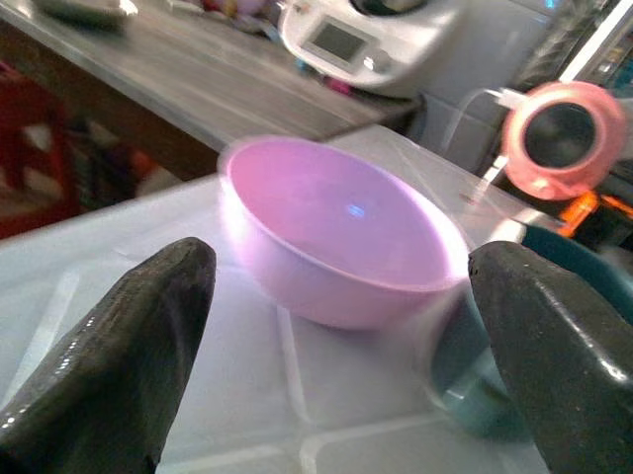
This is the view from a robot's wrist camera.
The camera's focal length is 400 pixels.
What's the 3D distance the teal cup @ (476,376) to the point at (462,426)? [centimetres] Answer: 4.1 centimetres
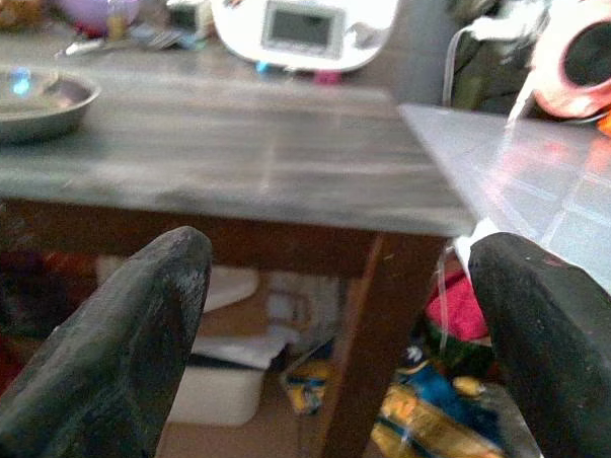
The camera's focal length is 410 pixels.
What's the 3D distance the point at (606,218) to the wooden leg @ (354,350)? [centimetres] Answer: 26.7 centimetres
